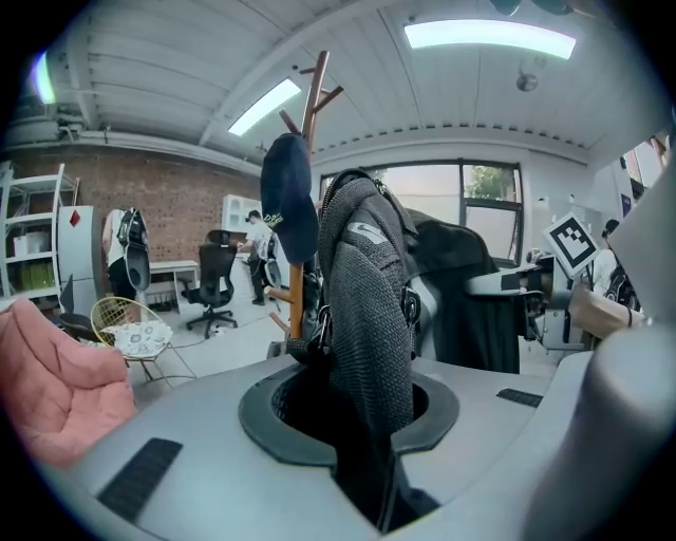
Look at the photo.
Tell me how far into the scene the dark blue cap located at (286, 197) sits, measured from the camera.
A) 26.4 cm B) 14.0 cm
A
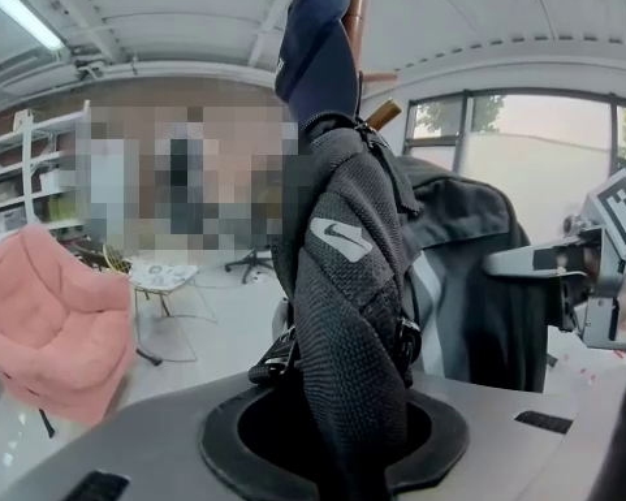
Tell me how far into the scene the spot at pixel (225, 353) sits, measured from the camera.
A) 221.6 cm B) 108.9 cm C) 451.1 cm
B
